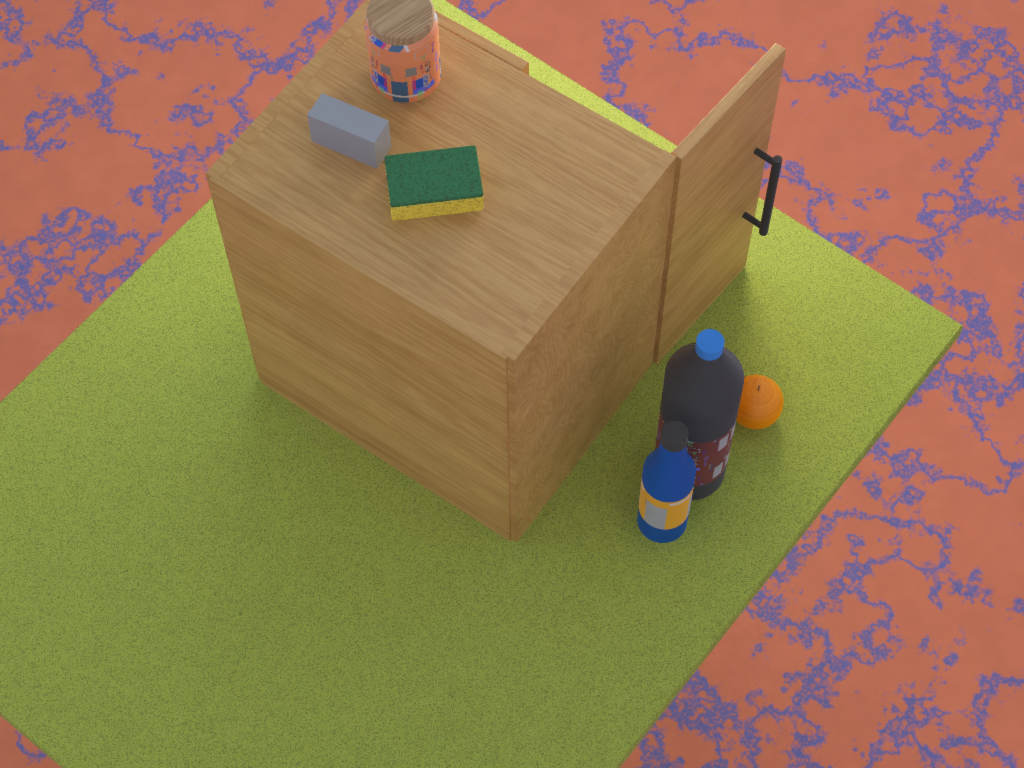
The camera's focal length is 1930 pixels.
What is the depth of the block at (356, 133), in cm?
199.5
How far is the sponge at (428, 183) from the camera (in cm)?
195.1
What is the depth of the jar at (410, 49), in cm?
198.4
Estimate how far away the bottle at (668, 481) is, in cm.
215.7
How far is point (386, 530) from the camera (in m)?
2.301
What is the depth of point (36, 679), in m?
2.216
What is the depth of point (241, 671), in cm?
221.9
